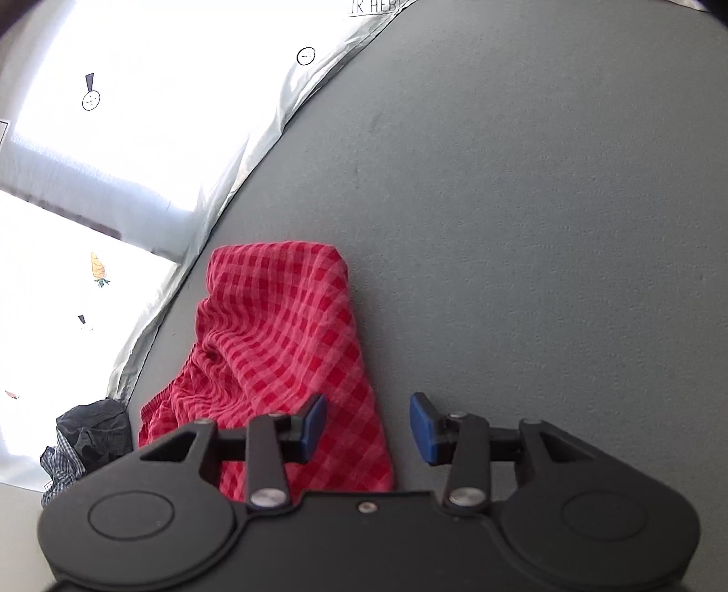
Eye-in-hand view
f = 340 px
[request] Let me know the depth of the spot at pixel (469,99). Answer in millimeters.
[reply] Around 192mm.
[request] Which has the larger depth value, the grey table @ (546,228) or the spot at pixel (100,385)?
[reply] The spot at pixel (100,385).
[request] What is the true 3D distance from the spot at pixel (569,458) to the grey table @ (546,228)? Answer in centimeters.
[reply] Around 10.8cm.
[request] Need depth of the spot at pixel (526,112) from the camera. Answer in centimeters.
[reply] Around 16.1cm.
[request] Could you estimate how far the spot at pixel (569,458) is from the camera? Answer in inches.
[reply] Around 2.7in.
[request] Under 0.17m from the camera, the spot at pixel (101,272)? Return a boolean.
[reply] False
